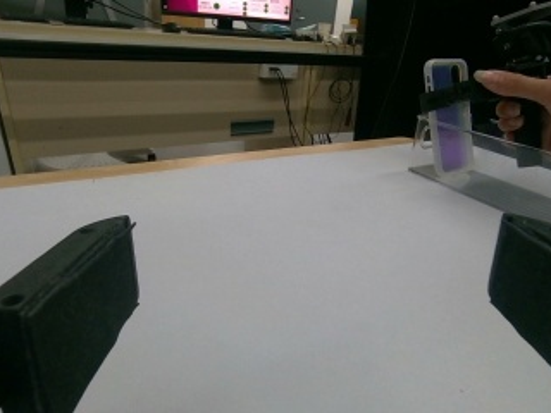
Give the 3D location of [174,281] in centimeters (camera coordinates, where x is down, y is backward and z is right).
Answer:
(5.0, -25.0, -6.8)

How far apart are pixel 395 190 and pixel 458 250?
0.432 feet

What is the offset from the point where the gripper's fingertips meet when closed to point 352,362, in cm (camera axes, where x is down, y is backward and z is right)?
(7.7, -8.7, 3.2)

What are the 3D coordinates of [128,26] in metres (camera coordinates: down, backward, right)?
(-0.704, -1.440, -0.575)

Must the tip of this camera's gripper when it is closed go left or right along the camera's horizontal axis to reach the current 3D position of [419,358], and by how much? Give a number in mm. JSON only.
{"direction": "right", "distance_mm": 70}

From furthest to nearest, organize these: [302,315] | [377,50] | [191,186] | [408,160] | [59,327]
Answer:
[377,50] > [408,160] > [191,186] > [302,315] > [59,327]

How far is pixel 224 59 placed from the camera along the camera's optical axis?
113.6cm

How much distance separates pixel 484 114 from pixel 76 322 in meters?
0.524

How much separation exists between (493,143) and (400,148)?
217 millimetres

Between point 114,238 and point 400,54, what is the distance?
4.868ft

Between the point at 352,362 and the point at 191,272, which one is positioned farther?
the point at 191,272

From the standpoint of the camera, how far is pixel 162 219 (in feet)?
1.074

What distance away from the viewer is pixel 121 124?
1381 millimetres

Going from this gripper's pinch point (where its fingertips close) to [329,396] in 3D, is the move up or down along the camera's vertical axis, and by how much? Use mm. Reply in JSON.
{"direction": "down", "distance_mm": 85}

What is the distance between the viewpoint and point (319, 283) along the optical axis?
10.30 inches

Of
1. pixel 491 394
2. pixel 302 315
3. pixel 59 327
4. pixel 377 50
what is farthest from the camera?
pixel 377 50

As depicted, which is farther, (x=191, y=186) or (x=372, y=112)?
(x=372, y=112)

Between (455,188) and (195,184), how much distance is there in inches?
12.07

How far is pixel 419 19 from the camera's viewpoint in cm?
128.5

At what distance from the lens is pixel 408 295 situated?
10.09 inches

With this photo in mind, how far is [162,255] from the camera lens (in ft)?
0.904

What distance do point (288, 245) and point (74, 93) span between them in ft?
4.120

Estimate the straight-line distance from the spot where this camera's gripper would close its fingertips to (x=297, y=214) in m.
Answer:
0.246

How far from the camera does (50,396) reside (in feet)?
0.198

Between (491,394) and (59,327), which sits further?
(491,394)

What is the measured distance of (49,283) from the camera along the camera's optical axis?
0.203 feet

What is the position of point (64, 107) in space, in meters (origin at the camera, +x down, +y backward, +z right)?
(-0.340, -1.264, -0.724)
